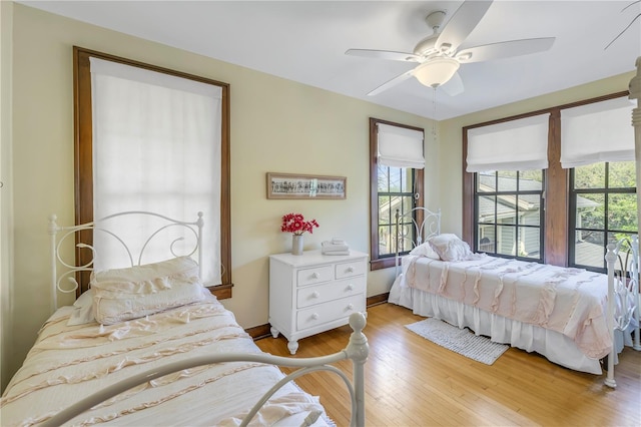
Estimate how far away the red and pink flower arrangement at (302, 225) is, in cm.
278.9
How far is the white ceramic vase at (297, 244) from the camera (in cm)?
275.0
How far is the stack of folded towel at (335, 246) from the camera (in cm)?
278.1
